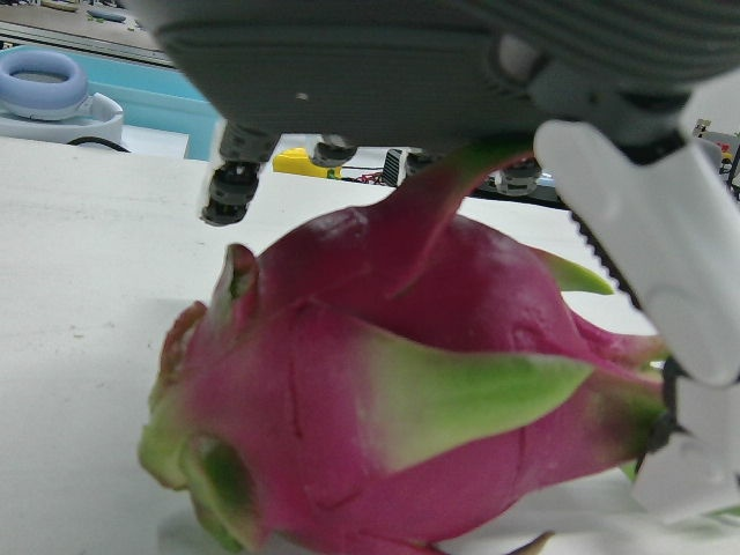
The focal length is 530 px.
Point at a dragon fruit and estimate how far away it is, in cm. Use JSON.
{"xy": [389, 375], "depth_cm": 11.3}
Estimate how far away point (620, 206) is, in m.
0.08
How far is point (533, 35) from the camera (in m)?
0.07
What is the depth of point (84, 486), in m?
0.17
